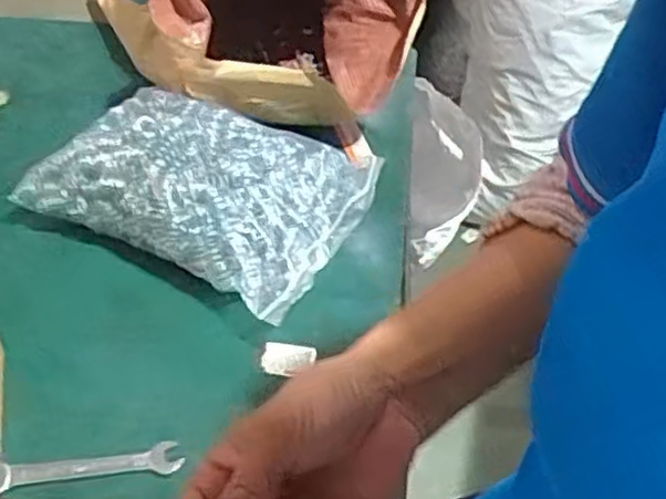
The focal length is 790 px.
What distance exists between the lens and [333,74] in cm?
88.4

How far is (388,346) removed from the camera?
14.26 inches

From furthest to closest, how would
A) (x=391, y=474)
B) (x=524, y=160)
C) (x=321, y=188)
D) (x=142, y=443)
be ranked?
(x=524, y=160) > (x=321, y=188) > (x=142, y=443) > (x=391, y=474)

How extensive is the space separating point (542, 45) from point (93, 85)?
37.37 inches

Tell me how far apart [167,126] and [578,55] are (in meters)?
1.071

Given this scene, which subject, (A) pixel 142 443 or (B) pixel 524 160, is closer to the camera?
(A) pixel 142 443

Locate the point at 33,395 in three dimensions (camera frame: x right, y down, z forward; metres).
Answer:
(-0.216, 0.105, 0.597)

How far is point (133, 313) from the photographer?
0.660m

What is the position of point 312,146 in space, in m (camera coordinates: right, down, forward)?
(-0.018, -0.094, 0.720)

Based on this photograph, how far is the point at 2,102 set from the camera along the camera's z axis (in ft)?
2.589

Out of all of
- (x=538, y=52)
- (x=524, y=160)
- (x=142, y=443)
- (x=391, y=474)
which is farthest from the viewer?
(x=524, y=160)

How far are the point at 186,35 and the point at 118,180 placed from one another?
0.151m

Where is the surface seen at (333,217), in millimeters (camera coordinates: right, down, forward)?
(1, -29, 708)

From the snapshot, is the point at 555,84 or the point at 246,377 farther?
the point at 555,84

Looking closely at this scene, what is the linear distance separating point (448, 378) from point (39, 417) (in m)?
0.348

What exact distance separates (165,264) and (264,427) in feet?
1.199

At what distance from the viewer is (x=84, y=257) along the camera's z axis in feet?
2.266

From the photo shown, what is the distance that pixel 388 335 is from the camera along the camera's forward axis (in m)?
0.367

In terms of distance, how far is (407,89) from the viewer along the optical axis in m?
0.990

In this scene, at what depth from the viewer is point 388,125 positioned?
85.1cm

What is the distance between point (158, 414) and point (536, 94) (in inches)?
48.96

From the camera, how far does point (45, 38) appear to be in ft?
2.814

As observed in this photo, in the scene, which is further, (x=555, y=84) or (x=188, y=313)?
(x=555, y=84)
